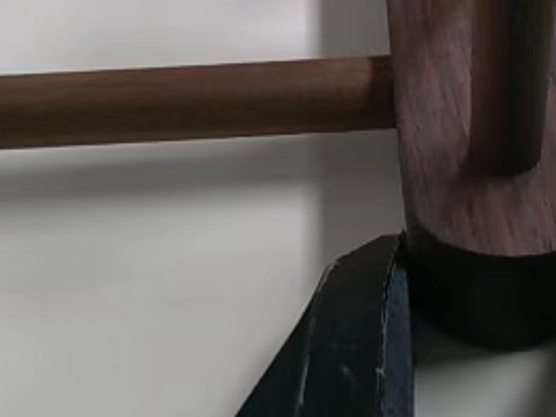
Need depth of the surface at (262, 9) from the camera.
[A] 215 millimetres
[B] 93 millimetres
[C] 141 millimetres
C

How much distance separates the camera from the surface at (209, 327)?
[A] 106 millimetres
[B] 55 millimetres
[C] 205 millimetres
A

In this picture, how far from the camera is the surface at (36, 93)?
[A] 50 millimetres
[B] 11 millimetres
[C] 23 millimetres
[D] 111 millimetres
D

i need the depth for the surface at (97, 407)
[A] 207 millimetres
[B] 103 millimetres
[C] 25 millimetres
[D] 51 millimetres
B

